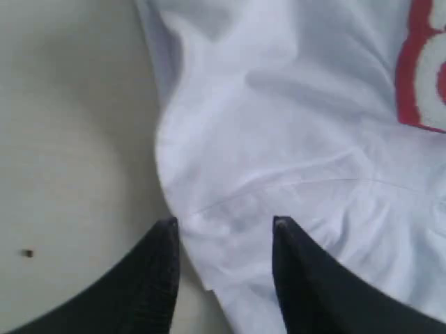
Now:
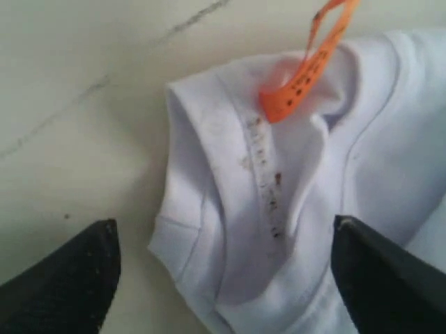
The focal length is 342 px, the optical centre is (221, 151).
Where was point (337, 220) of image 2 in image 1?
on the gripper
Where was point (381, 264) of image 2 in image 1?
on the gripper
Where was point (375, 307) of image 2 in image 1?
on the gripper
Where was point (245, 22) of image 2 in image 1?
out of view
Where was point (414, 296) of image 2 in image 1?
on the gripper
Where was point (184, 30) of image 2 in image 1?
out of view
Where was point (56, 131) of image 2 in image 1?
out of view
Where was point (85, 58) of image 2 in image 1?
out of view
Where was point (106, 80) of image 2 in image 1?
out of view
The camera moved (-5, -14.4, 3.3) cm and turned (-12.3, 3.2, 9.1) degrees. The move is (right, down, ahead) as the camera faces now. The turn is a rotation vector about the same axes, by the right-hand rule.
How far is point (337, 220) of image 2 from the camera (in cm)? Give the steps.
Match in image 1: it moves with the camera, so can't triangulate
Estimated depth ≈ 11.5 cm
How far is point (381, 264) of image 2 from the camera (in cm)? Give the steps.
Match in image 1: it moves with the camera, so can't triangulate
Estimated depth ≈ 8.7 cm
